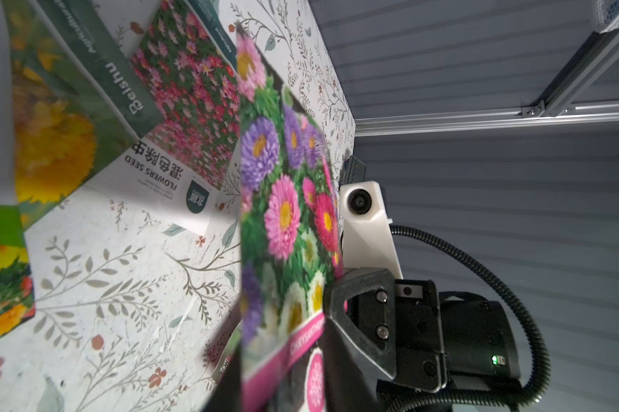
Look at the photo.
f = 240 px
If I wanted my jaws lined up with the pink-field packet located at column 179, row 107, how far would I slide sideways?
8.3 cm to the left

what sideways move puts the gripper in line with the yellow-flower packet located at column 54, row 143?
12.0 cm to the left

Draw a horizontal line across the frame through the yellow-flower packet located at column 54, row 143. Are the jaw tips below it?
Yep

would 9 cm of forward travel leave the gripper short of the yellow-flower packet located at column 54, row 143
Nope

